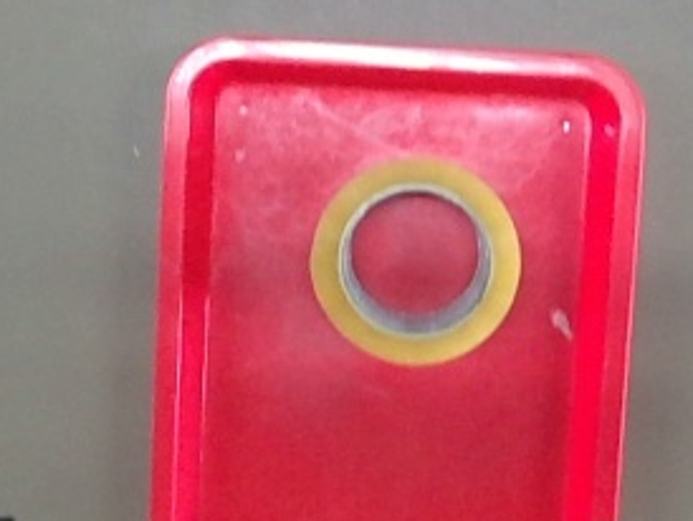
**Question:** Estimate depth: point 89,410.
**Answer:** 24in

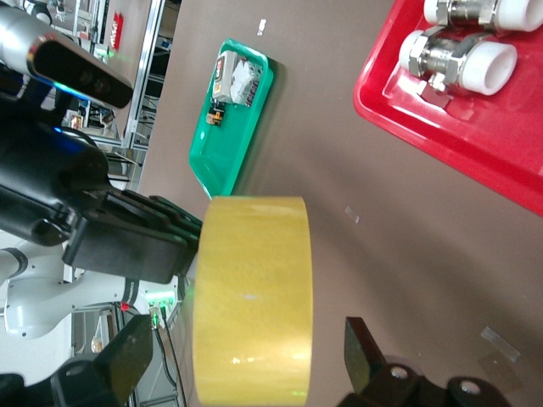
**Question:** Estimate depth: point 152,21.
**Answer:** 67in

